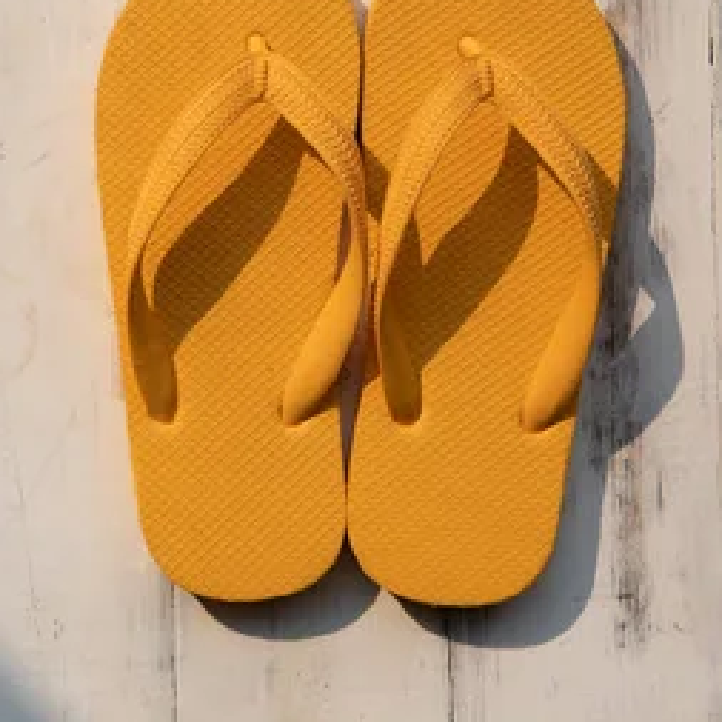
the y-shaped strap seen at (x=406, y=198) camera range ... 91.7cm.
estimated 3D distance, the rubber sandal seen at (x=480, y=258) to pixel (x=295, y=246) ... 7.2cm.
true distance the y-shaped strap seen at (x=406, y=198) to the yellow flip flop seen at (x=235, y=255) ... 7.5cm.
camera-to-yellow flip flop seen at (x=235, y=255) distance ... 95.4cm.
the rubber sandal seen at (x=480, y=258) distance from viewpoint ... 95.7cm.
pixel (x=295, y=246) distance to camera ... 95.4cm.
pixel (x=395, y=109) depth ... 95.4cm.
